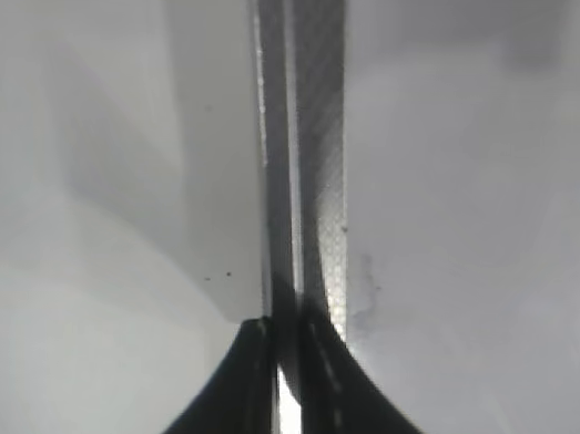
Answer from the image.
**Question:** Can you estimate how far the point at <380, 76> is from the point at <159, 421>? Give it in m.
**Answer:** 0.107m

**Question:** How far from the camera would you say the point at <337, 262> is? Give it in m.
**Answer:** 0.124m

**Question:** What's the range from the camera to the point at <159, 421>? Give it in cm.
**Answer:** 14.9cm

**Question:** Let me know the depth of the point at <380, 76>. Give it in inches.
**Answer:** 4.5in

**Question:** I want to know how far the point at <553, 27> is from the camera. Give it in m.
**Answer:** 0.115m

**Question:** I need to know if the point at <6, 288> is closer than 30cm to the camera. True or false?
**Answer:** true

